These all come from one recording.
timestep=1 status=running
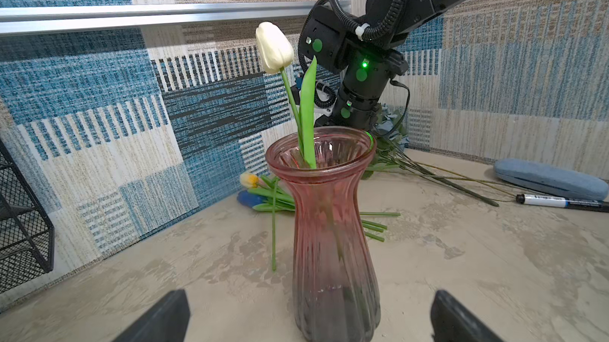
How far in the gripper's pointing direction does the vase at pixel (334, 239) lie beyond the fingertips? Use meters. 0.114
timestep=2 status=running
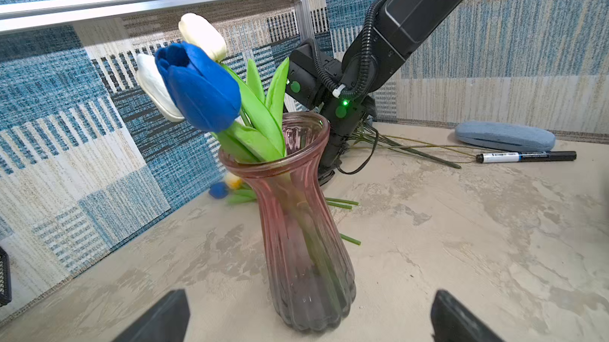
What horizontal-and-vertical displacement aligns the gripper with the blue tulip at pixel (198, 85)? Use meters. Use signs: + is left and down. [0.049, -0.064]
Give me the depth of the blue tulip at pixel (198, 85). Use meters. 0.117
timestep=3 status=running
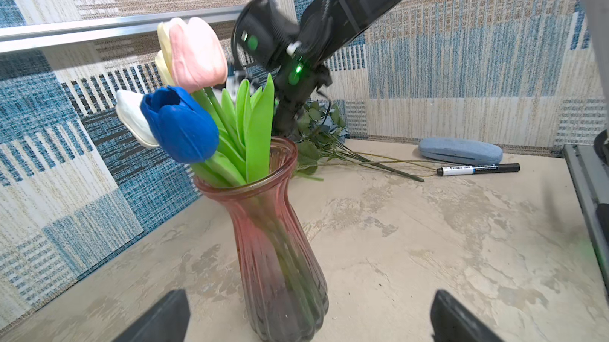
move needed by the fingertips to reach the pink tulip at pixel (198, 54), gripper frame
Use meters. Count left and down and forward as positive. [0.070, -0.070, 0.118]
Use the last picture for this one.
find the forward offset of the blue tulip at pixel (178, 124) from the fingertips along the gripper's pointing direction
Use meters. 0.068
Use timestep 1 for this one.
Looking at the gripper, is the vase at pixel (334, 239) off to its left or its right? right
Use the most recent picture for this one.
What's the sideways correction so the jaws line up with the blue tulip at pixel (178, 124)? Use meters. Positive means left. 0.067
